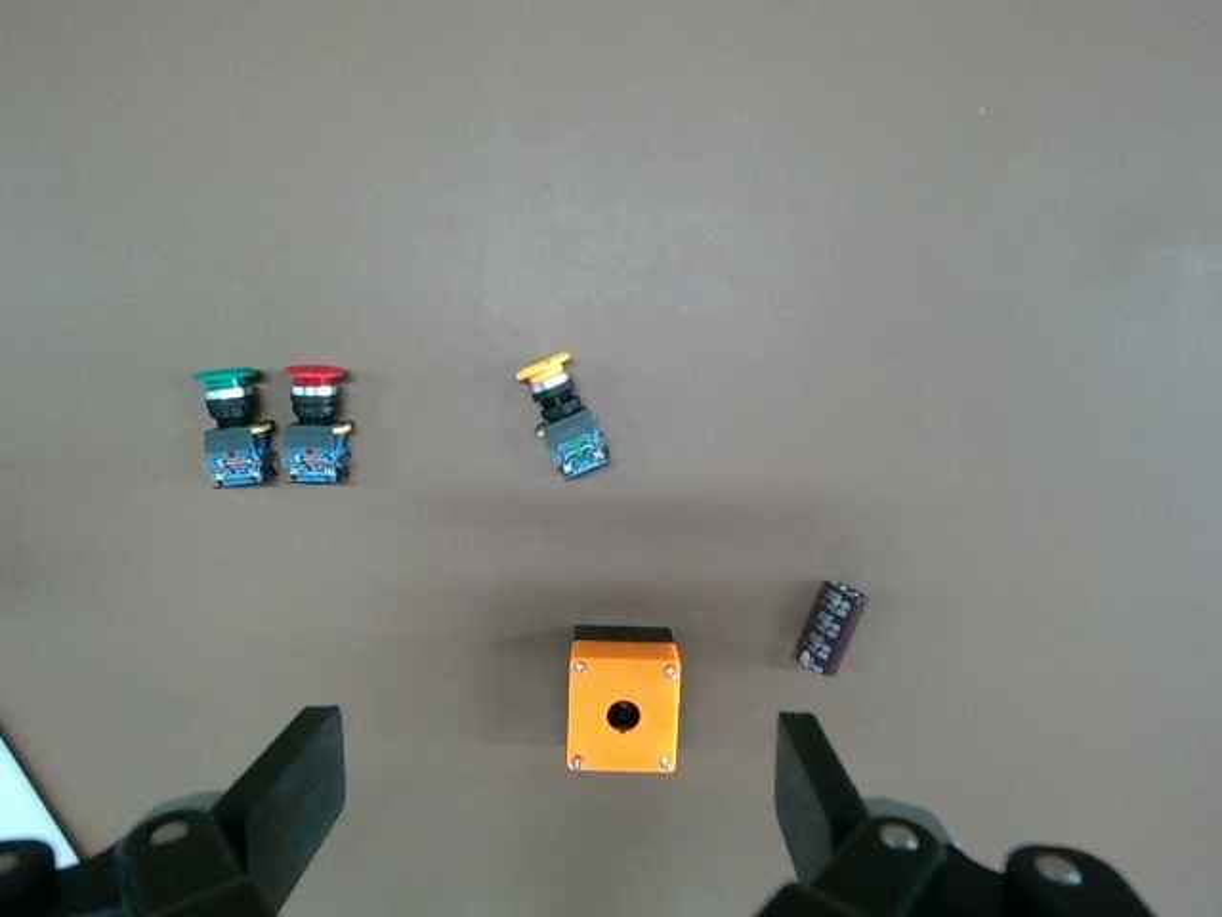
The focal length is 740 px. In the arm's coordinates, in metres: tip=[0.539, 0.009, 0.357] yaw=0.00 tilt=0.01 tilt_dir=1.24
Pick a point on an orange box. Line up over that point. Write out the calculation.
Orange box: at (625, 673)
Going straight down, the gripper lands at: (593, 493)
Error right in the picture ≈ 0.020 m
Error up in the picture ≈ -0.109 m
Picture right, in the arm's axes = (cos(yaw), sin(yaw)) = (cos(0.00), sin(0.00)) = (1.000, 0.000)
Picture up, in the arm's axes = (-sin(yaw), cos(yaw)) = (0.000, 1.000)
Move = error right × picture right + error up × picture up = 0.020 × (1.000, 0.000) + (-0.109) × (0.000, 1.000) = (0.020, -0.109) m
New position = tip + move = (0.539, 0.009) + (0.020, -0.109) = (0.559, -0.100) m
Length of the move = √(0.020² + (-0.109)²) = 0.111 m
Lined up to begin with (within 0.02 m)? 0.111 ≥ 0.02, so no
